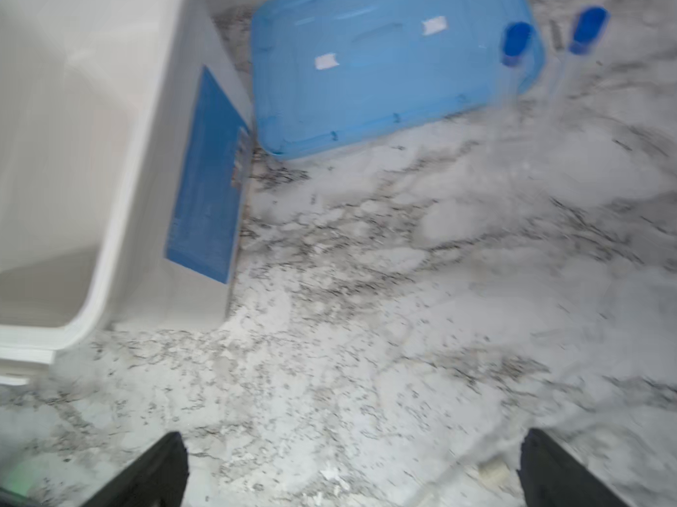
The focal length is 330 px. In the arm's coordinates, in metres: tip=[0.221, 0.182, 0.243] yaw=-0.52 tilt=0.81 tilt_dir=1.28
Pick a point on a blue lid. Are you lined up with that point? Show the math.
Blue lid: pixel (516, 38)
Spot straight below the gripper: (401, 402)
Error right in the picture ~ 0.091 m
Error up in the picture ~ 0.201 m
Picture right, in the arm's axes = (cos(yaw), sin(yaw)) = (cos(-0.52), sin(-0.52)) = (0.868, -0.497)
Picture up, in the arm's axes = (-sin(yaw), cos(yaw)) = (0.497, 0.868)
Move = error right * picture right + error up * picture up = 0.091 * (0.868, -0.497) + 0.201 * (0.497, 0.868) = (0.179, 0.129) m
Goal = tip + move = (0.221, 0.182) + (0.179, 0.129) = (0.400, 0.311) m
Distance to move = sqrt(0.179**2 + 0.129**2) = 0.221 m
Lined up (within 0.02 m)? 0.221 >= 0.02, so no
